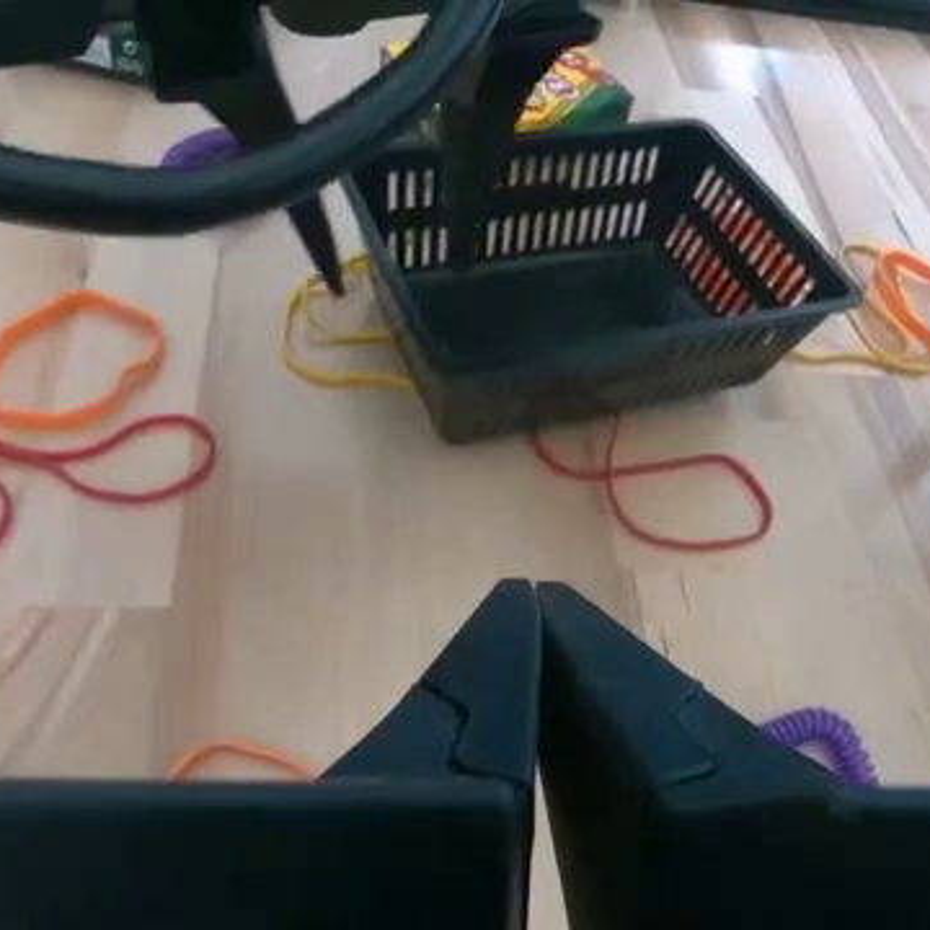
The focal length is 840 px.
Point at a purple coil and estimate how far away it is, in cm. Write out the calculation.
Location: (809, 724)
Edges: (785, 715), (872, 765)
Apparent span = sqrt((872 - 785)^2 + (765 - 715)^2) = 100 px
Real span ≈ 2.8 cm
Depth = focal length * real span / apparent span = 840 * 2.8 / 100 = 23.5 cm
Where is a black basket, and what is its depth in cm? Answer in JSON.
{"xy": [647, 285], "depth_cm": 35.7}
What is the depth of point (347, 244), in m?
0.34
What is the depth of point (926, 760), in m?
0.25
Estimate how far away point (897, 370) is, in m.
0.35
